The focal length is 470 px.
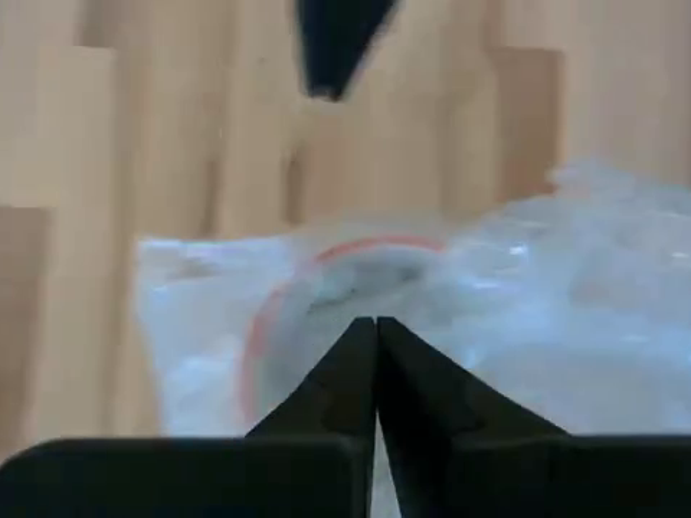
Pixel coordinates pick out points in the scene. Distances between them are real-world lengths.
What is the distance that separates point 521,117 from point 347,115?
0.09 meters

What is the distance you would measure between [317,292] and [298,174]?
63mm

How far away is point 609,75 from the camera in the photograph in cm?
25.6

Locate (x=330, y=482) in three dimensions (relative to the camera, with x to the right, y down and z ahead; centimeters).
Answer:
(-0.1, 1.6, 3.4)

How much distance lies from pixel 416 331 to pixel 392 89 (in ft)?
0.43

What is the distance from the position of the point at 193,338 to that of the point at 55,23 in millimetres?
191

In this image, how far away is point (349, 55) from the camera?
0.400ft

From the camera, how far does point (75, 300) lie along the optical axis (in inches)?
9.23

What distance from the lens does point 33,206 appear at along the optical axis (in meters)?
0.24

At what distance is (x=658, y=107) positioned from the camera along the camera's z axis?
255 mm

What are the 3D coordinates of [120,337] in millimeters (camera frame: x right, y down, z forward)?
(-114, 40, 233)

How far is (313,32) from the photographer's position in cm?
11.8

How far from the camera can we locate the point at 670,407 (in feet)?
0.78

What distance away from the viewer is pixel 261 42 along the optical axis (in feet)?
0.83
